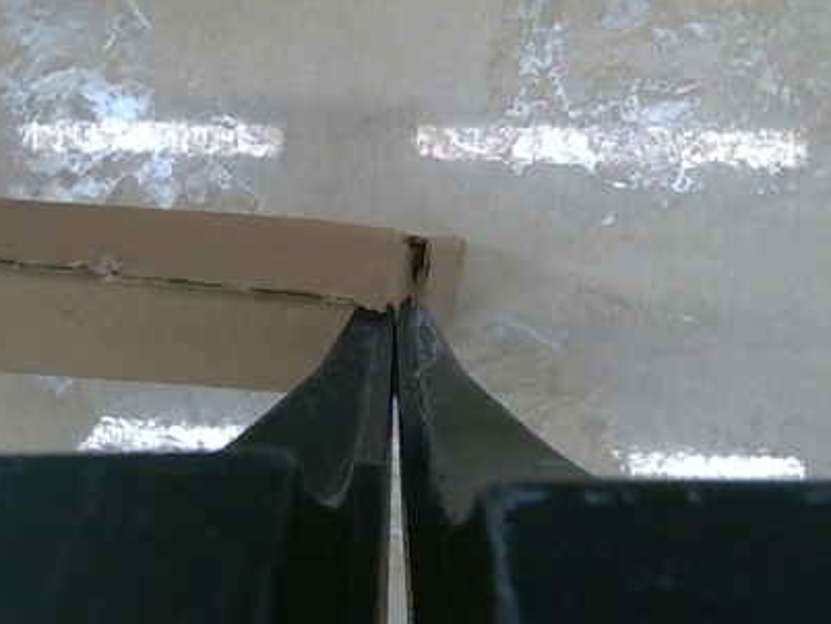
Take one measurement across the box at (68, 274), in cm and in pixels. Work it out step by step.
Physical span ≈ 3.5 cm
Endpoints: (61, 375), (73, 206)
Span in pixels = √((73 - 61)² + (375 - 206)²) = 169 px
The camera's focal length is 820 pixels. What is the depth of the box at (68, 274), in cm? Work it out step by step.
Distance = focal length · physical span / span in pixels = 820 · 3.5 / 169 = 17.0 cm
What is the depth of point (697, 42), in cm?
27.8
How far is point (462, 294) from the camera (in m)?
0.285
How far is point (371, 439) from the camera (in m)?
0.085
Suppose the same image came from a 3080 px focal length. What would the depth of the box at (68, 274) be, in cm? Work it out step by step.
Distance = focal length · physical span / span in pixels = 3080 · 3.5 / 169 = 63.8 cm
